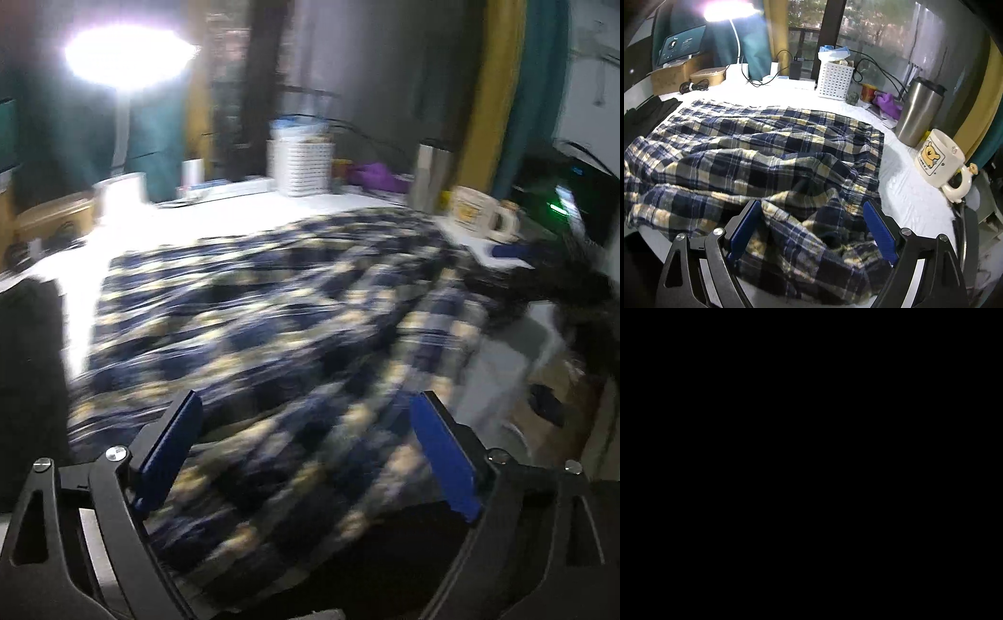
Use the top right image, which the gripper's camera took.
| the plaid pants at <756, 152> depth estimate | 16 centimeters |
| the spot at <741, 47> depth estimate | 35 centimeters |
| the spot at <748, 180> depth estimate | 14 centimeters |
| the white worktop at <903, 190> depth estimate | 19 centimeters |
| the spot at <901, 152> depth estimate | 26 centimeters |
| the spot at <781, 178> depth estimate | 14 centimeters |
